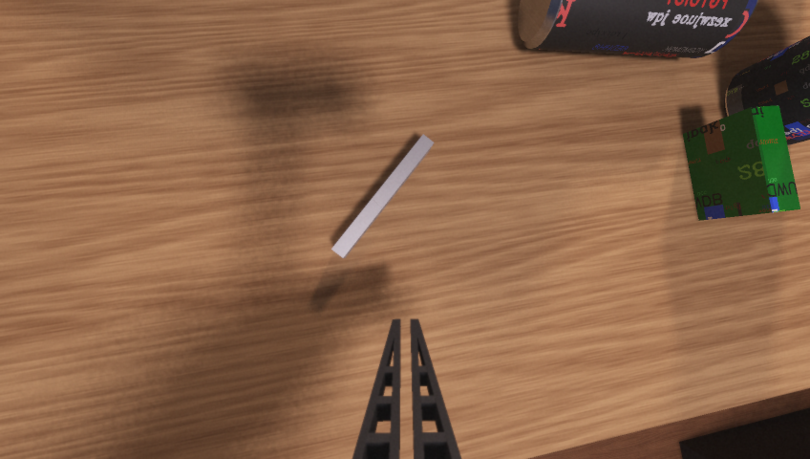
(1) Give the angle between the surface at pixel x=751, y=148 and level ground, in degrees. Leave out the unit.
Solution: 90
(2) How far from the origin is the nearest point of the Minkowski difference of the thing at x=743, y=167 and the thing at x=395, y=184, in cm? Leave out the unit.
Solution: 19
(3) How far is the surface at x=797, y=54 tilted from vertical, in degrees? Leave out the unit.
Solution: 1
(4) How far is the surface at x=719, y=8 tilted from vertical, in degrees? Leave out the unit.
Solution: 55
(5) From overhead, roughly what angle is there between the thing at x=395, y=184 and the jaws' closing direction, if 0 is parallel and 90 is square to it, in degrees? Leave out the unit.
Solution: 52
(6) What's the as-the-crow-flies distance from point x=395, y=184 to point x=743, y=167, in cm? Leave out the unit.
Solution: 22
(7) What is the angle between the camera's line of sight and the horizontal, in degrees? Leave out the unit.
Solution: 82
